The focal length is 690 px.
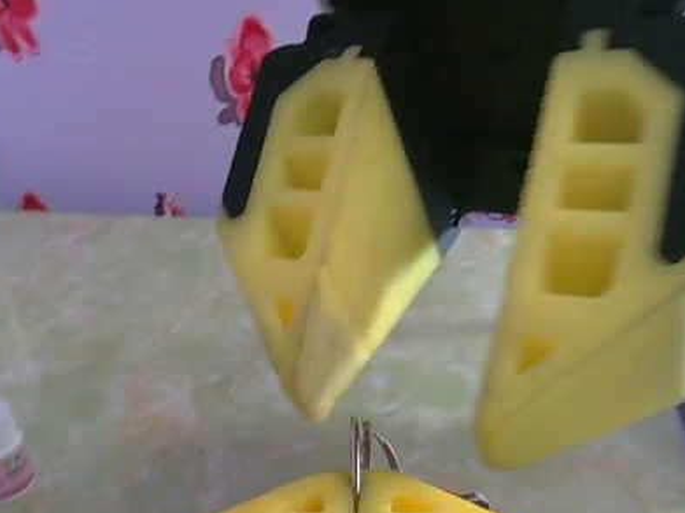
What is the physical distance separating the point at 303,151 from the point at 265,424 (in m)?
0.318

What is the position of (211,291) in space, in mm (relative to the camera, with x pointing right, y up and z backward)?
(-109, -29, -573)

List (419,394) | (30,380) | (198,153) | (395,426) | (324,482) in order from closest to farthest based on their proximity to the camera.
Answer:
(324,482)
(395,426)
(419,394)
(30,380)
(198,153)

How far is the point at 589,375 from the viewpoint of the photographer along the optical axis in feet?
0.309

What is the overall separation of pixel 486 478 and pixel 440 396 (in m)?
0.074

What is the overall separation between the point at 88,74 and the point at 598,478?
0.634 metres

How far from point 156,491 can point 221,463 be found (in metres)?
0.038

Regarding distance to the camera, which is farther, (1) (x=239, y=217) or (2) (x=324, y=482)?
(1) (x=239, y=217)

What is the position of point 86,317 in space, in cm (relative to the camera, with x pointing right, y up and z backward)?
(-20.1, -4.8, -54.3)

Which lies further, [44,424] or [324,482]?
[44,424]

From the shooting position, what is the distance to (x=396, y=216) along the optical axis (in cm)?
13.8

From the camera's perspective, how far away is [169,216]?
72.5 centimetres

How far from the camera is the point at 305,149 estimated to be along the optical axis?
0.412ft

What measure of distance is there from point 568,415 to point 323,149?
61 mm

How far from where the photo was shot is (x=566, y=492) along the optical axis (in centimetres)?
35.7

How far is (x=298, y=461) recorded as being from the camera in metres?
0.388

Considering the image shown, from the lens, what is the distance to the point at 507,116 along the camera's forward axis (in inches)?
5.91

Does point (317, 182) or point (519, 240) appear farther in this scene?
point (317, 182)

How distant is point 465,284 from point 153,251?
0.960 feet

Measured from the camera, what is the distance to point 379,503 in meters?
0.079

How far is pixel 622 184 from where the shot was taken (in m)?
0.100

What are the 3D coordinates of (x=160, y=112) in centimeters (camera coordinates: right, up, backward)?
(-19.5, 15.4, -73.7)

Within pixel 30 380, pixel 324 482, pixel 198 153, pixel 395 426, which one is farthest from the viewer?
pixel 198 153
